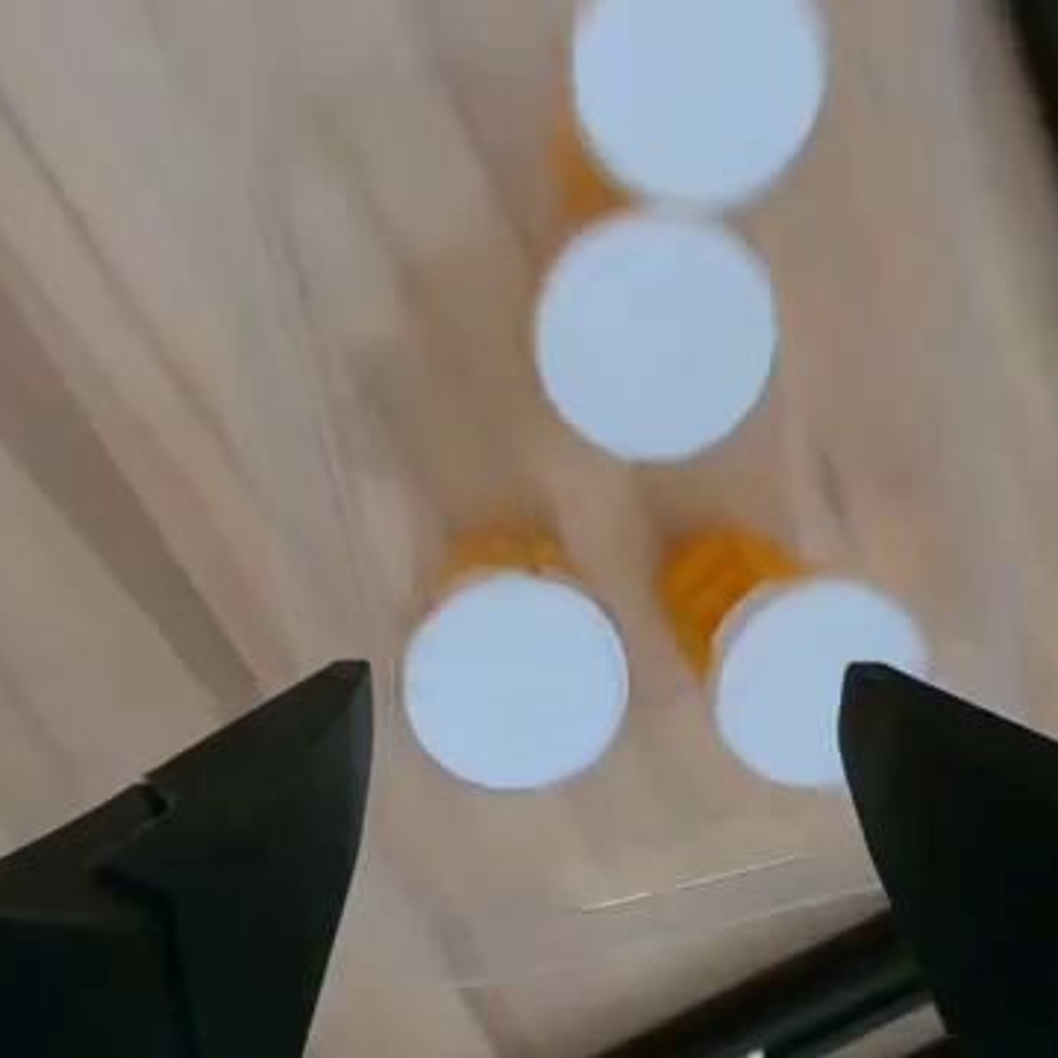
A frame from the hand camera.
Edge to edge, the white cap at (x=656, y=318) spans 4.6 centimetres.
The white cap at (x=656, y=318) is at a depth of 18.0 centimetres.
